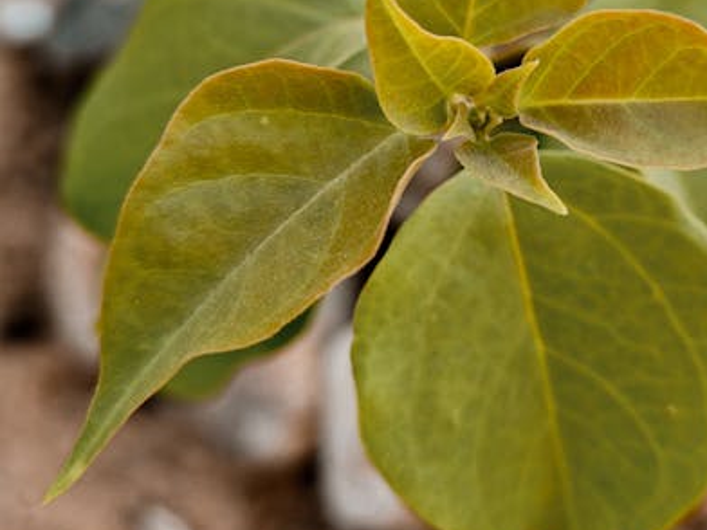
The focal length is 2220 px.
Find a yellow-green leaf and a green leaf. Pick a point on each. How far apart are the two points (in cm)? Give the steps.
Yellow-green leaf: pixel (238, 228), depth ≈ 26.6 cm
Green leaf: pixel (552, 363), depth ≈ 29.7 cm
Offset in the image plane ≈ 4.4 cm
Depth offset = 29.7 - 26.6 = 3.1 cm
Straight-line distance = √(offset in the image plane² + depth offset²) = √(4.4² + 3.1²) = 5.4 cm
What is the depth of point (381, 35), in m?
0.262
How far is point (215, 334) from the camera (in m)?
0.259
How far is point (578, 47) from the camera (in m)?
0.272
